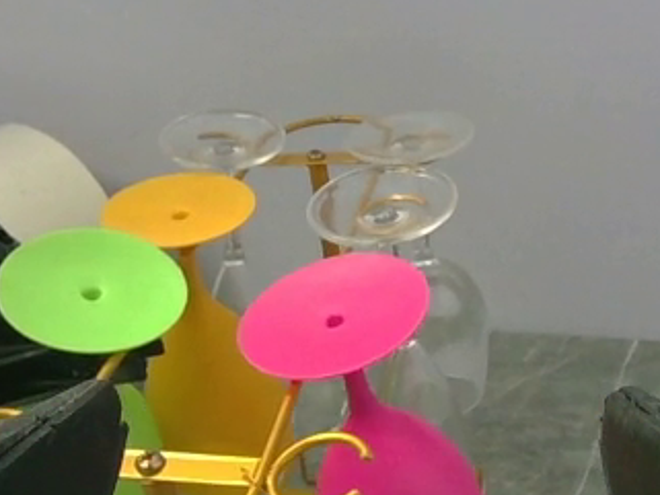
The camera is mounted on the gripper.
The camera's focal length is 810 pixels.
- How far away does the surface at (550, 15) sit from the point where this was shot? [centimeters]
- about 64.6 cm
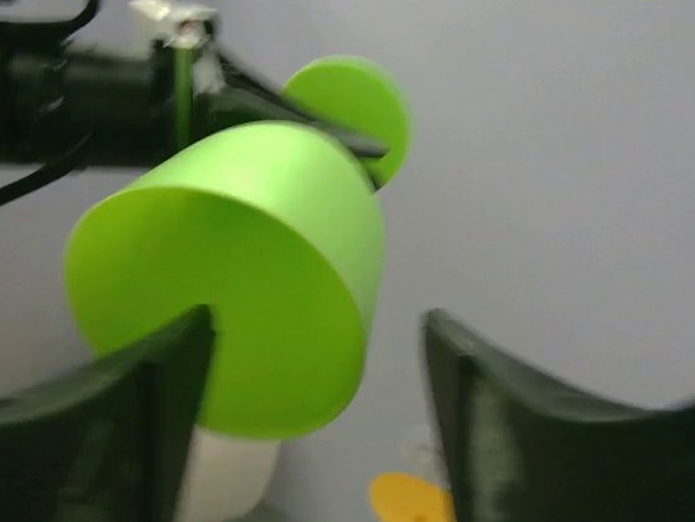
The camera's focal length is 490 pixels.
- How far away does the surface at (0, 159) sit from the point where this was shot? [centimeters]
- about 20.4 cm
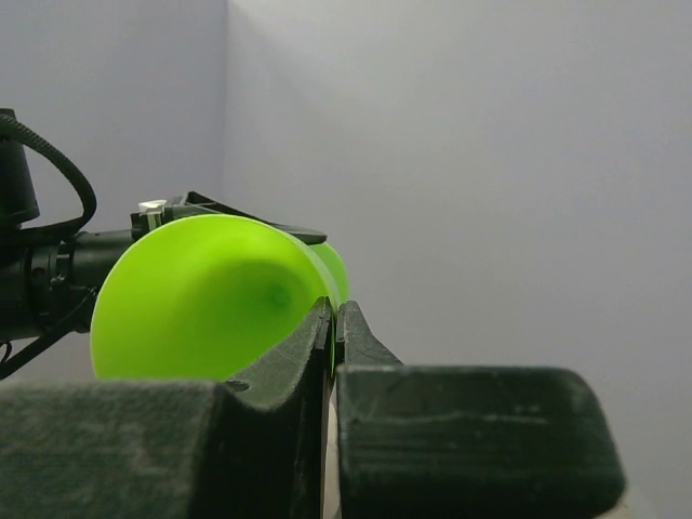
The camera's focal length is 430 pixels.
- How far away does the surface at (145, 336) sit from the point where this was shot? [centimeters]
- about 14.7 cm
